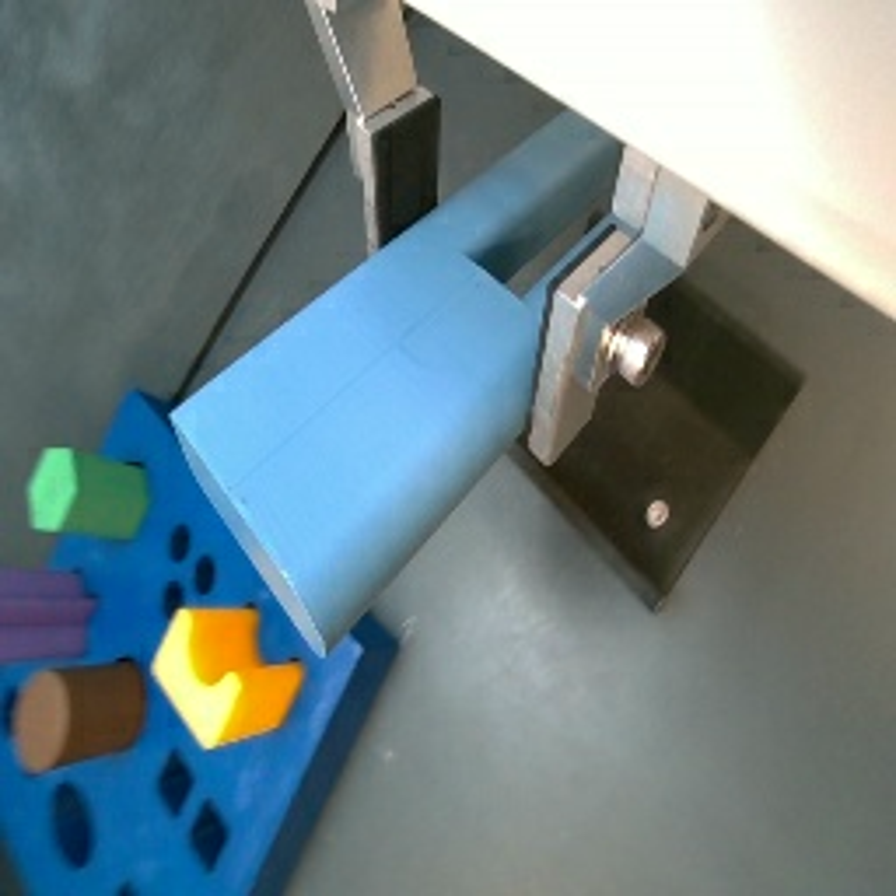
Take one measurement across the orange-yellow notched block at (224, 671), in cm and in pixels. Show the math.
Real size: about 5.1 cm
Opposite edges: (177, 710), (256, 646)
Size in pixels = sqrt((256 - 177)^2 + (710 - 646)^2) = 102 px
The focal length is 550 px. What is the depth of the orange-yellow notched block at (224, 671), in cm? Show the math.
Distance from the camera = focal length * real size / size in pixels = 550 * 5.1 / 102 = 27.5 cm
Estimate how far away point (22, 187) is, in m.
0.362
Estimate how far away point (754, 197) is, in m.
0.064
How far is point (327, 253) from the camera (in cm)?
40.0
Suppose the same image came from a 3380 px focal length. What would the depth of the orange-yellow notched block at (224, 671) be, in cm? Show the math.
Distance from the camera = focal length * real size / size in pixels = 3380 * 5.1 / 102 = 169.0 cm
